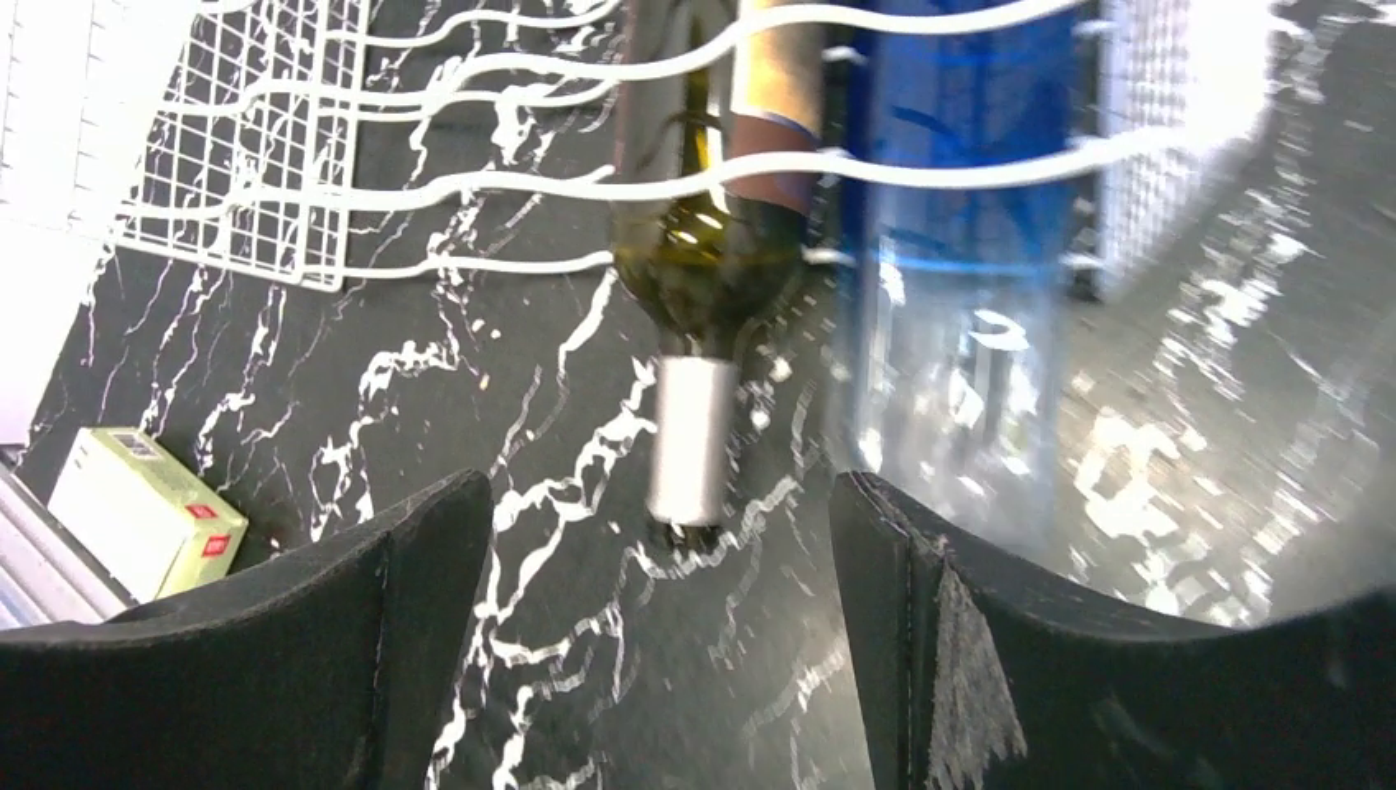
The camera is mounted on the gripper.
(1) If the blue bottle located at column 947, row 349 were knocked directly away from the silver cap located at column 685, row 476, would it slide toward the right or left edge of the picture?
[A] left
[B] right
Solution: [B]
(2) Printed on a clear overhead transparency and flipped over, which side of the blue bottle located at column 947, row 349 would the wine bottle located at column 705, row 247 show up on, right or left?
[A] right
[B] left
Solution: [A]
(3) If this image loads line by line from the top down, which of the silver cap located at column 685, row 476 or the blue bottle located at column 947, row 349 appears on screen first?
[A] the silver cap
[B] the blue bottle
Solution: [B]
